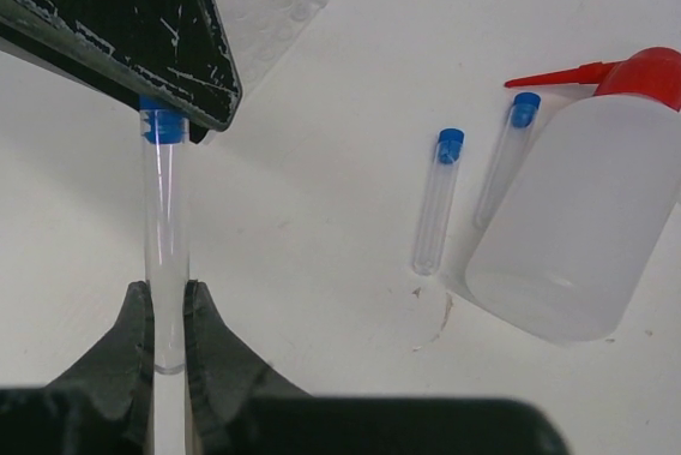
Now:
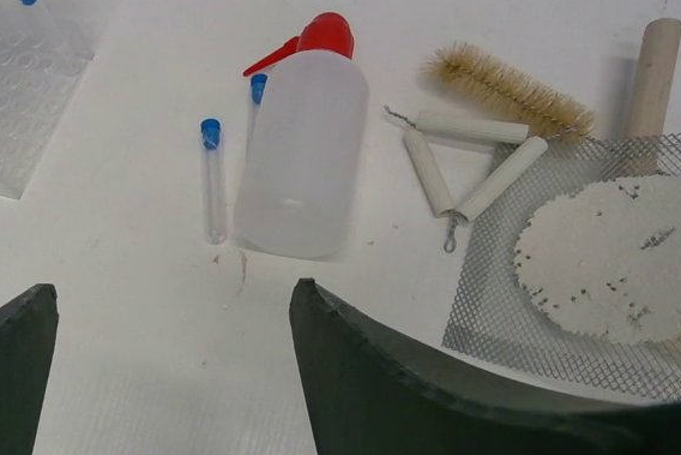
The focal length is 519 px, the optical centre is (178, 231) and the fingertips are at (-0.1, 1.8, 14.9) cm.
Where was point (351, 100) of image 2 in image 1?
[670, 167]
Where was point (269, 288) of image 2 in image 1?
[469, 347]
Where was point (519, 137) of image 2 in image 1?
out of view
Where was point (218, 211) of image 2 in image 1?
[434, 239]
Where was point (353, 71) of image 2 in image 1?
[678, 129]
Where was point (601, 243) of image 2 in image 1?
out of view
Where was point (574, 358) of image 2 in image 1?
out of view
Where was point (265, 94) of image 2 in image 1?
[536, 123]
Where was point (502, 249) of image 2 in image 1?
out of view
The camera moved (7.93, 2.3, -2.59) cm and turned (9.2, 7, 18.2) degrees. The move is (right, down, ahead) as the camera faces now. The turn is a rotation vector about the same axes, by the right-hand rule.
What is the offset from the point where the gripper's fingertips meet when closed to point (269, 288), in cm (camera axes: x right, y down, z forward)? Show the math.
Match in image 1: (469, 347)
Lens distortion: small
Corrected for the turn = (469, 347) rotated by (-9.2, -7, -18.2) degrees = (433, 340)
Disparity in x = 433 - 269 = 164 px
Pixels from centre = 433 - 178 = 255 px
Depth = (focal length * move right - pixels from centre * move ahead) / disparity = (519 * 7.93 - 255 * (-2.59)) / 164 = (4115.67 - (-660.45)) / 164 = 4776.12 / 164 = 29.1 cm
Right of the camera = (x - centre x) * depth / focal length = (269 - 178) * 29.1 / 519 = 5.1 cm
Down from the camera = (y - centre y) * depth / focal length = (288 - 231) * 29.1 / 519 = 3.2 cm
From the fingertips = (right, down, depth) - fingertips = (5.1, 3.2, 29.1) - (-0.1, 1.8, 14.9) = (5.2, 1.4, 14.2) cm
Between the fingers? no
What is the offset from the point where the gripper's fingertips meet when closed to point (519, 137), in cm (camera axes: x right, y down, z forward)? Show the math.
Match in image 1: out of view, so can't triangulate
Depth by eye: about 27.0 cm
Right of the camera: about 18.0 cm
Down from the camera: about -4.9 cm
From the fingertips = (right, down, depth) - fingertips = (18.0, -4.9, 27.0) - (-0.1, 1.8, 14.9) = (18.1, -6.7, 12.1) cm
Between the fingers? no
